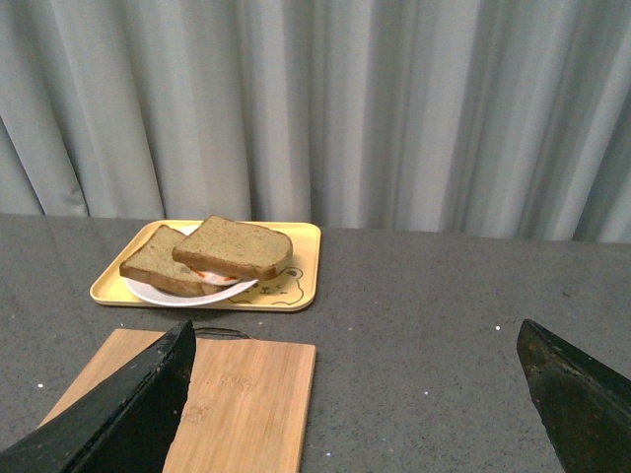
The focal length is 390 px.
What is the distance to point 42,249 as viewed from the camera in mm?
657

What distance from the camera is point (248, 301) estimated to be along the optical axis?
0.53 meters

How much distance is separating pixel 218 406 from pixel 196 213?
430 millimetres

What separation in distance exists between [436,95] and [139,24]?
18.11 inches

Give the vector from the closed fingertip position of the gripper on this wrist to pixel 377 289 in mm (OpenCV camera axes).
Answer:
(78, 45, 453)

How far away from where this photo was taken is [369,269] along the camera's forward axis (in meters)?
0.60

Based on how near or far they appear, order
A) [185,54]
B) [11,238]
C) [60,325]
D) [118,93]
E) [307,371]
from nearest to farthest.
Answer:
[307,371], [60,325], [185,54], [118,93], [11,238]

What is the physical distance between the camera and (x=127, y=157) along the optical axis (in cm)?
67.2

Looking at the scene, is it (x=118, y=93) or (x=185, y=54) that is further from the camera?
(x=118, y=93)

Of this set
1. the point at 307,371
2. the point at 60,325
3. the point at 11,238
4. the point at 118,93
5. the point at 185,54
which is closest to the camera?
the point at 307,371

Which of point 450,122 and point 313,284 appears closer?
point 313,284

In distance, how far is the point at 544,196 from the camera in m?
0.69

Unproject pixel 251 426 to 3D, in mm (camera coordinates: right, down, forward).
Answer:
(-57, 164, 347)

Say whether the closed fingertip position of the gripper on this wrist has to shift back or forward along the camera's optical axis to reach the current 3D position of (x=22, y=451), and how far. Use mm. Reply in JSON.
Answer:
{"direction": "back", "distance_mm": 41}

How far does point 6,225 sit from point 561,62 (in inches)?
38.44

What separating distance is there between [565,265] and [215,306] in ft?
1.75

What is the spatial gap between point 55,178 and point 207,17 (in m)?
0.41

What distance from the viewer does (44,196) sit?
0.72 m

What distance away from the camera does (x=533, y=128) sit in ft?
1.97

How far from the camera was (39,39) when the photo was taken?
60.5cm

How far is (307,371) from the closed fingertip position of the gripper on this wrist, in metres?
0.31

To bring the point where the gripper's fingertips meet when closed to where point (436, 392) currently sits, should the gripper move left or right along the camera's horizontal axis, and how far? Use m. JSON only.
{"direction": "right", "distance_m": 0.116}

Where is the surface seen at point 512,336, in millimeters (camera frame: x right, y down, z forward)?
(237, 115, 472)

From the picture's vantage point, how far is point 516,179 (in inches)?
25.40

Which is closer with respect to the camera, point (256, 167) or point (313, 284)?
point (313, 284)

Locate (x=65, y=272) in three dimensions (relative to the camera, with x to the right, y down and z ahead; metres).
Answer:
(-0.387, 0.048, 0.601)
